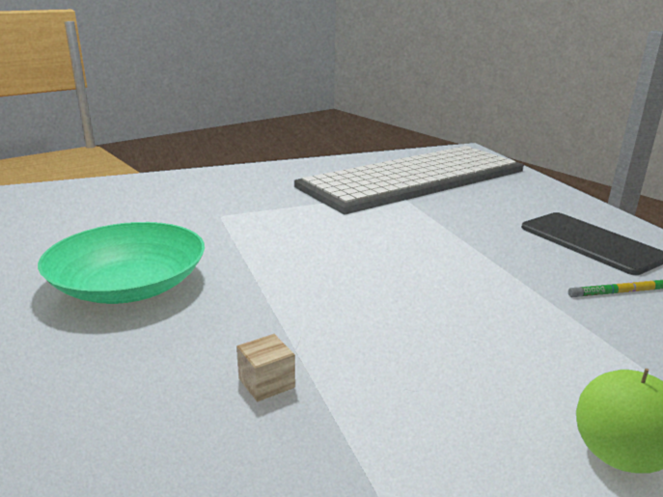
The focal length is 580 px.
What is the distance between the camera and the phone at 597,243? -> 68.9cm.
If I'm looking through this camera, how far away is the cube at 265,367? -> 42.8cm.
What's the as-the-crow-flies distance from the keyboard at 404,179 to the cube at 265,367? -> 50.3cm.
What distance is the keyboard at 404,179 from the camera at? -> 86.6cm.
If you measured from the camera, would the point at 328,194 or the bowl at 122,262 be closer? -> The bowl at 122,262.
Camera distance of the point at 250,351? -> 43.9cm.
